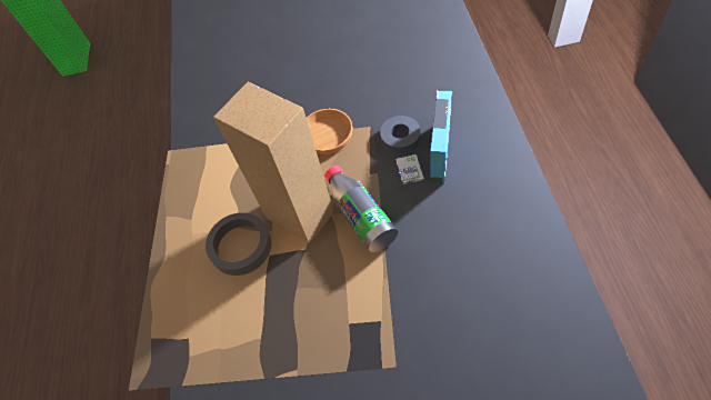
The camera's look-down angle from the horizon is 58 degrees.
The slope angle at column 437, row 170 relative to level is 90 degrees.
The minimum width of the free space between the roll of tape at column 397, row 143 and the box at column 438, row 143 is 1 inch.
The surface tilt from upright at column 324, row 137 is 90 degrees.
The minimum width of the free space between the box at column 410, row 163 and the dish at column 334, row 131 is 4 inches.
